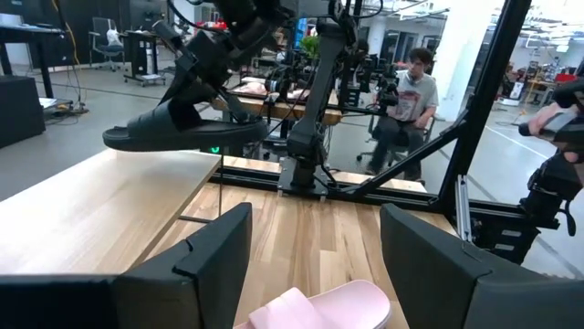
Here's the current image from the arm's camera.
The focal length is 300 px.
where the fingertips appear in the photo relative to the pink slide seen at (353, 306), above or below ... above
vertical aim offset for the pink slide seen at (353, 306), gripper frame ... down 27.0 cm
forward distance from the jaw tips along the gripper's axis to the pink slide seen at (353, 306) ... 22.6 cm
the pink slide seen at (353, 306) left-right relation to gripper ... right
